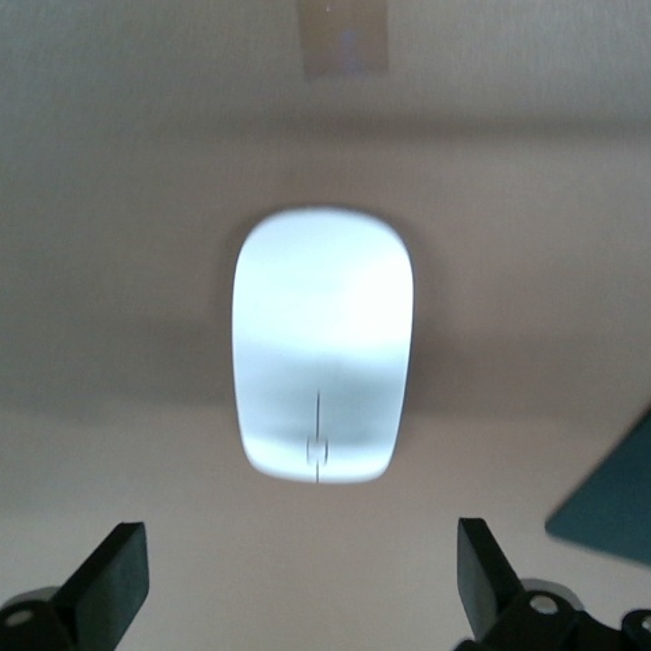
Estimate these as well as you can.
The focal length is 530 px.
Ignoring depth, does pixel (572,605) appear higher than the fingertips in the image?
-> no
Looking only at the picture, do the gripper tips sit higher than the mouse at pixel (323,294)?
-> no
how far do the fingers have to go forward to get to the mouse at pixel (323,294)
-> 0.4in
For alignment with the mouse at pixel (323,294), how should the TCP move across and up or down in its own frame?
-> right: 0.2in and up: 2.9in
